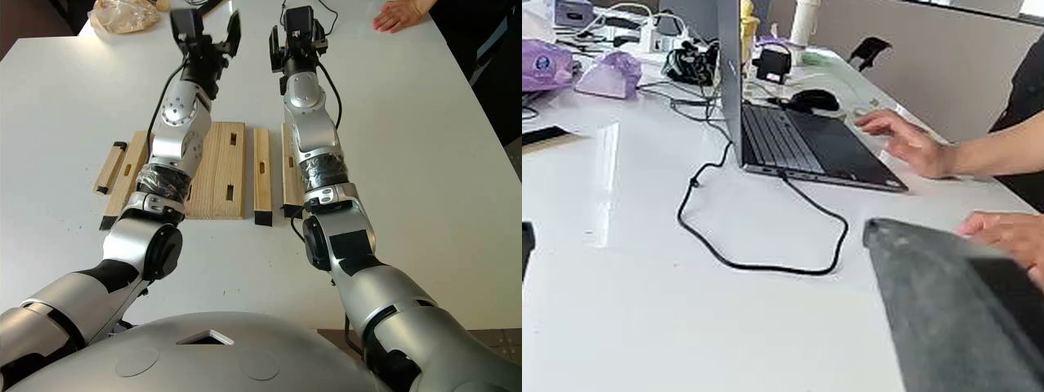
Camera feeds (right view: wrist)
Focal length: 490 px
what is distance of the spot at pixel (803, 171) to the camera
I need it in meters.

Depth: 0.677 m.

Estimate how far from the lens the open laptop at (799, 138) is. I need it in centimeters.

About 80.1 cm from the camera.

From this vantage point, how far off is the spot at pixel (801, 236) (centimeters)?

Around 53.3 cm.

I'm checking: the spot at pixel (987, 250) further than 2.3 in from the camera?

yes

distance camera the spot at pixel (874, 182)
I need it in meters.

0.704 m or so.

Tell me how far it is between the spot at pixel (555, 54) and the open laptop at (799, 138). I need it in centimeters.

It's about 39.3 cm.

